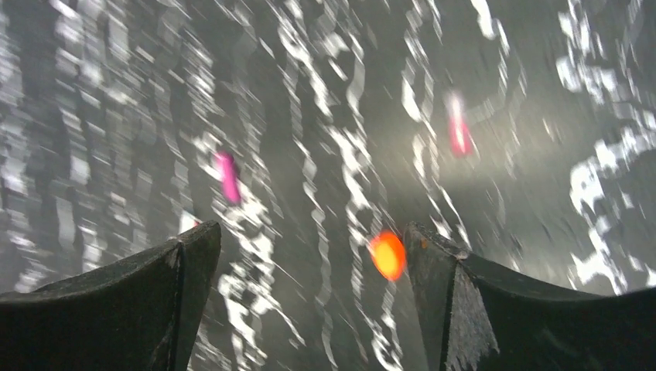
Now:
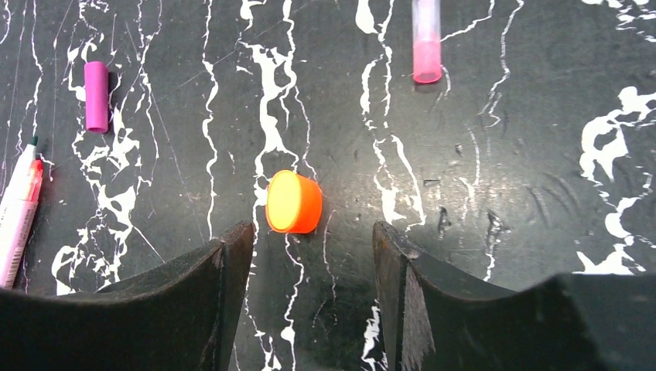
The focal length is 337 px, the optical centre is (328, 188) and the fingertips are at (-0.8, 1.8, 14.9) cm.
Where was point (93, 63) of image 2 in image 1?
[223, 155]
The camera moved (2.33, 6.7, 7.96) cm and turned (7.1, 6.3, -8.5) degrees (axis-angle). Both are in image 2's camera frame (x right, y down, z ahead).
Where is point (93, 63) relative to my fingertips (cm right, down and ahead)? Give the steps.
In image 1: (223, 155)
Lens distortion: small
With the camera's turn undone = (223, 155) rotated by (-7.1, -6.3, 8.5) degrees = (185, 178)
Parallax in y = 178 − 63 = 115 px
Pixels from centre = 178 − 188 = -10 px
Depth = (focal length × move down − pixels from centre × move ahead) / parallax = (337 × 6.7 − (-10) × 7.96) / 115 = (2257.9 − (-79.6)) / 115 = 2337.5 / 115 = 20.3 cm
Right of the camera ≈ -14.4 cm
Down from the camera ≈ -7.7 cm
From the fingertips = (right, down, depth) − fingertips = (-14.4, -7.7, 20.3) − (-0.8, 1.8, 14.9) = (-13.6, -9.5, 5.4) cm
Would closing now pinch that exact spot? no
